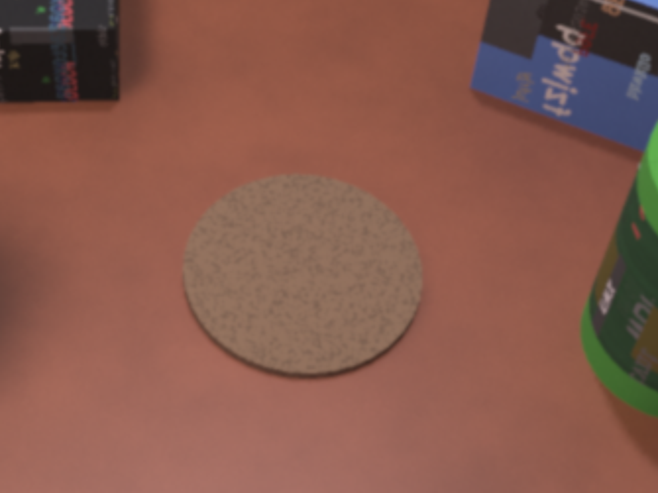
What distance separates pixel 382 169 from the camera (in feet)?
1.794

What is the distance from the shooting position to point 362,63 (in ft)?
1.897

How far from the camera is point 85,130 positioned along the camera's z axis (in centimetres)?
54.7

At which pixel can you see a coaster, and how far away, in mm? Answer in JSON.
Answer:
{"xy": [301, 275], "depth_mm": 511}

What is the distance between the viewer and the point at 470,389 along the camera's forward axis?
1.622ft

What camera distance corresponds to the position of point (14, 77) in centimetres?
53.9
